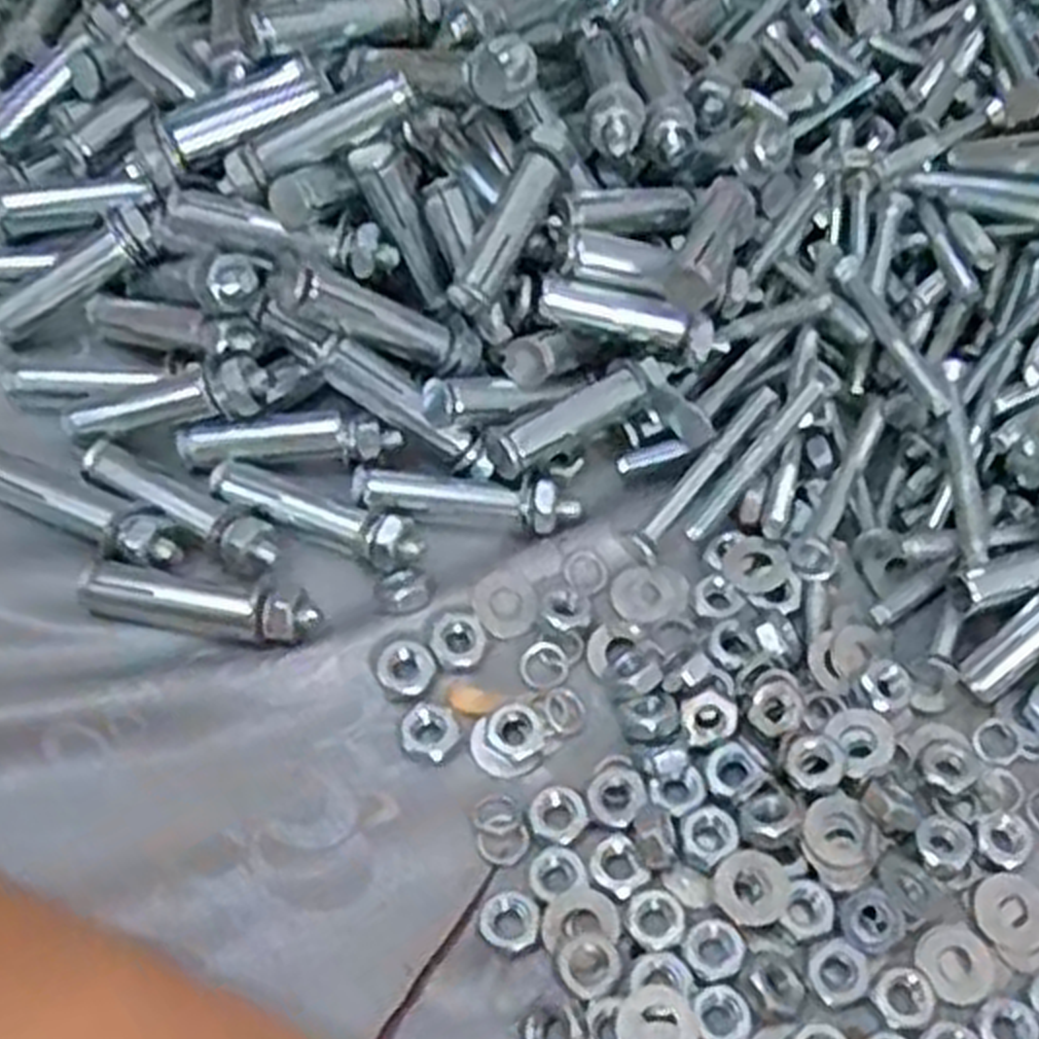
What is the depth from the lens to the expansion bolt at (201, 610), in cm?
27.1
